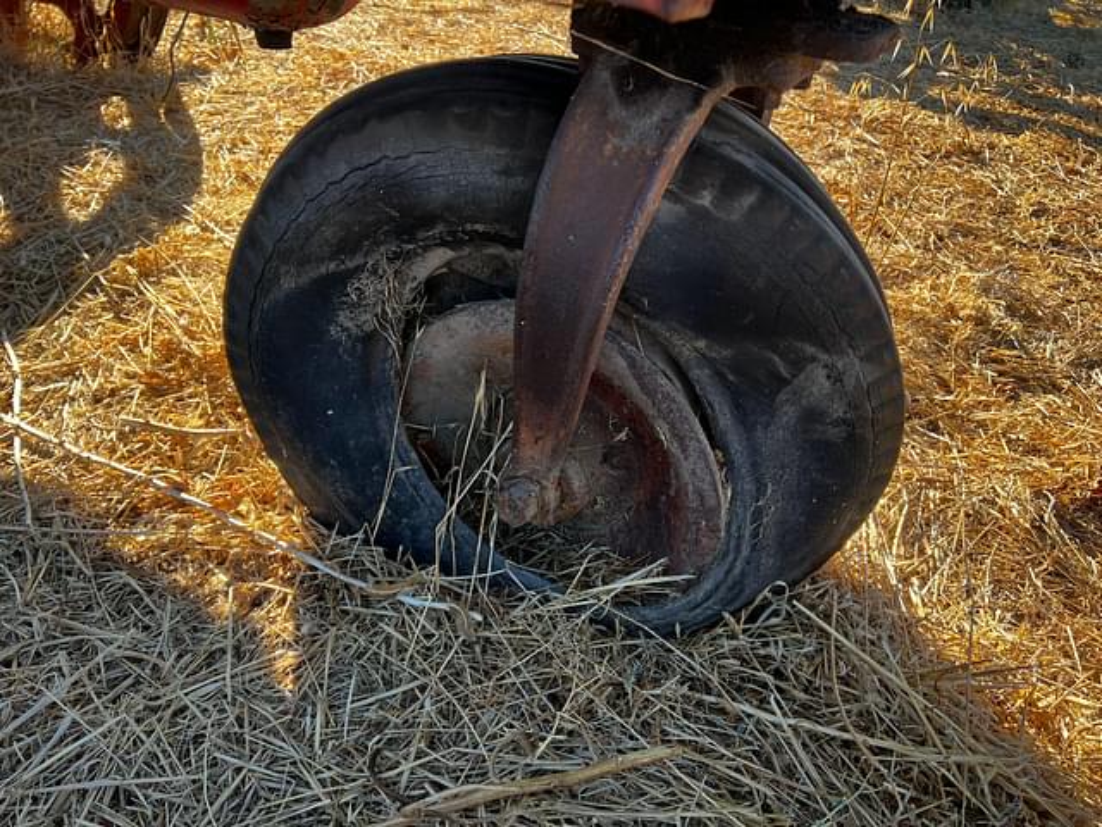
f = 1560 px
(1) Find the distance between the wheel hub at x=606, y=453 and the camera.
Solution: 1.48 m
